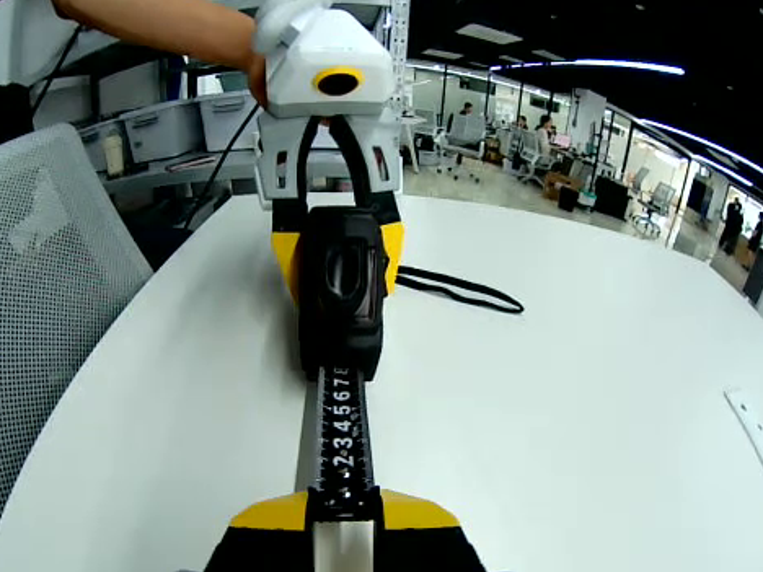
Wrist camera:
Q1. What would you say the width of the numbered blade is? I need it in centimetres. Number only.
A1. 2.1

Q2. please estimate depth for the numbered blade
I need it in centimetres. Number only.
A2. 13.0

